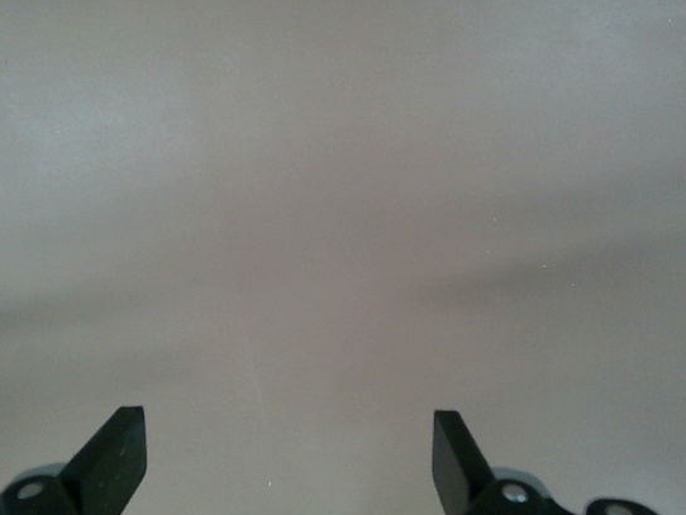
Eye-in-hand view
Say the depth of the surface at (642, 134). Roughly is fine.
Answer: 53 centimeters.
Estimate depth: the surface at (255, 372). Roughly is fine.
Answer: Roughly 59 centimeters from the viewpoint.
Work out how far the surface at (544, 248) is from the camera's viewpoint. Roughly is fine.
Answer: It's about 56 centimeters away.
